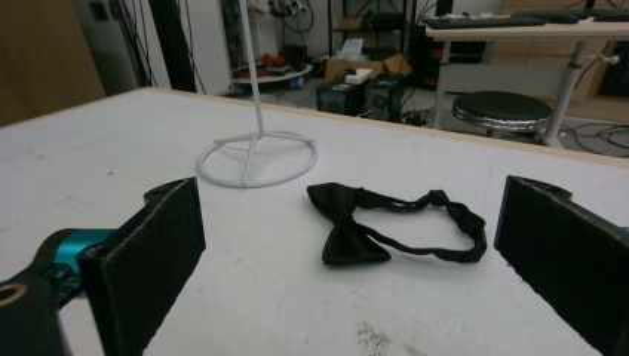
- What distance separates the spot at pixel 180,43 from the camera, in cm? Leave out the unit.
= 129.9
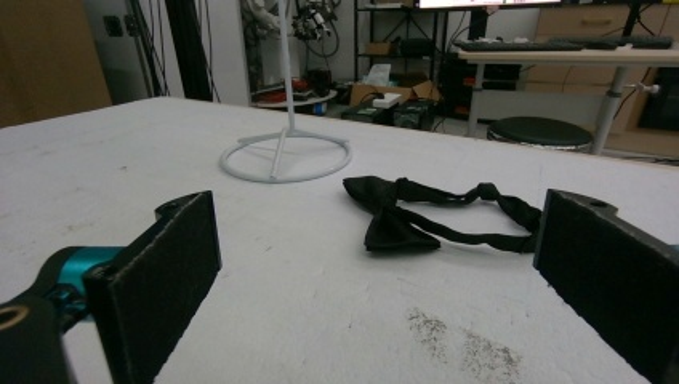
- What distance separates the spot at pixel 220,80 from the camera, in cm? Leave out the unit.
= 242.6
